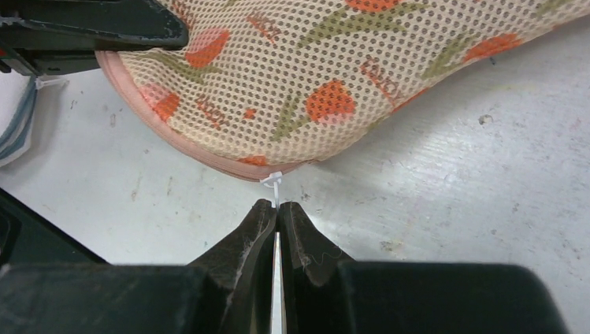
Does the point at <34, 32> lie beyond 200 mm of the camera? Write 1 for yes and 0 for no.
0
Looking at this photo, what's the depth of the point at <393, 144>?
roughly 191 mm
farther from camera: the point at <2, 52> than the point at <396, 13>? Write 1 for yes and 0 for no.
1
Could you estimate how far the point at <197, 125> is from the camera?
roughly 150 mm
